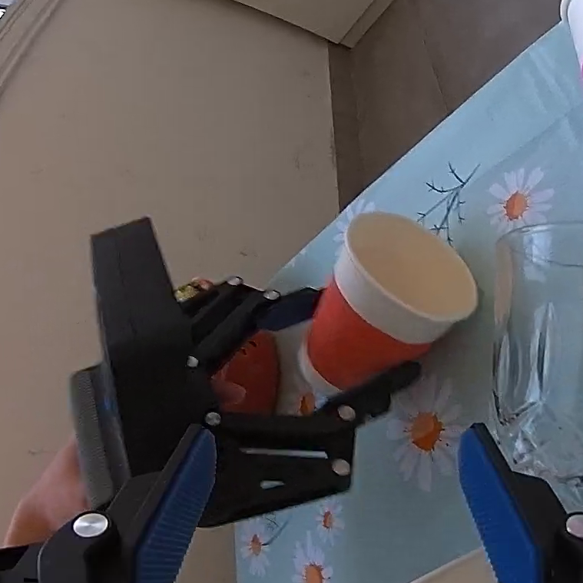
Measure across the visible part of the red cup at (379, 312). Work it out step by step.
Actual size ≈ 6.2 cm
Edges: (323, 290), (440, 336)
Size in the image = √((440 − 323)² + (336 − 290)²) = 126 px
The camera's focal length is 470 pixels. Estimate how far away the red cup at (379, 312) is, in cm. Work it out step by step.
Distance = focal length × actual size ÷ size in the image = 470 × 6.2 ÷ 126 = 23.1 cm
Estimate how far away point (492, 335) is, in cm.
22.7
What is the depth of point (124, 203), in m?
0.814
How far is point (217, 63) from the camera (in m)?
1.079
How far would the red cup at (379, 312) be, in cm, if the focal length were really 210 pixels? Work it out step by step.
Distance = focal length × actual size ÷ size in the image = 210 × 6.2 ÷ 126 = 10.3 cm
